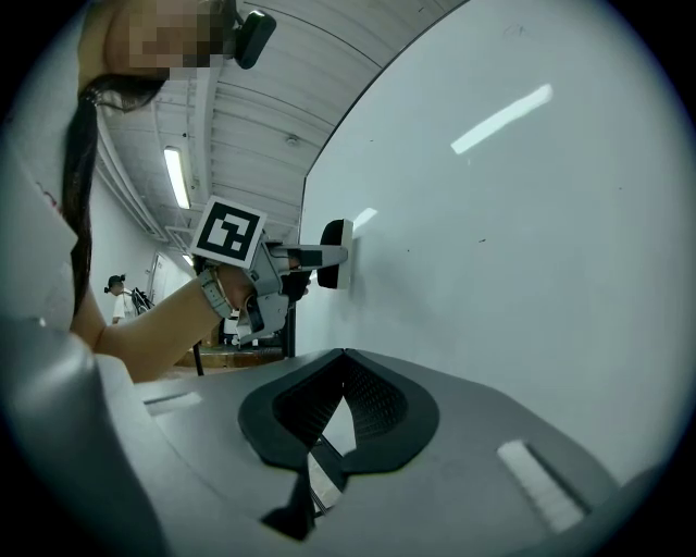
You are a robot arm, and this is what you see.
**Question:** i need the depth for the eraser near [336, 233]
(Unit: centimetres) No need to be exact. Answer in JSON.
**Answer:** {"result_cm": 24}

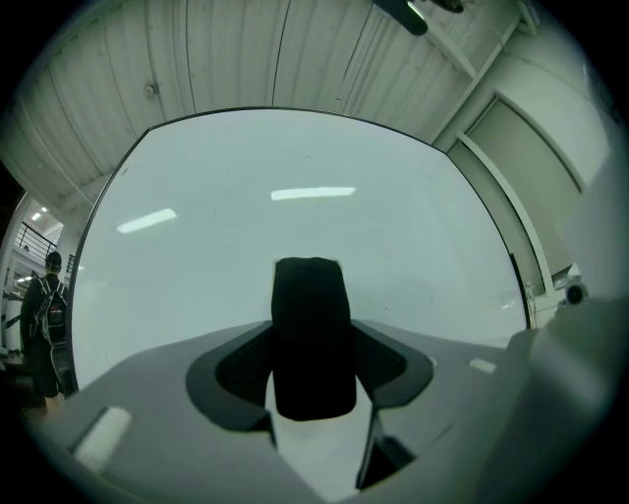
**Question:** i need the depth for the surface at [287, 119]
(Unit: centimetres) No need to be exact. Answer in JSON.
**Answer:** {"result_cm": 24}

